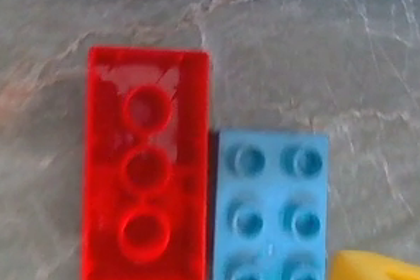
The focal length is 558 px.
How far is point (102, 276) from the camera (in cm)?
14.2
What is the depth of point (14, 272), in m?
0.158
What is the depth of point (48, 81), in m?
0.163
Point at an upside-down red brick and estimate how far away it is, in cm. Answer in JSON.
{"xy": [144, 188], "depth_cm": 14.5}
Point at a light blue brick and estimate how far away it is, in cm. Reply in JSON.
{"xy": [272, 252], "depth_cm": 15.0}
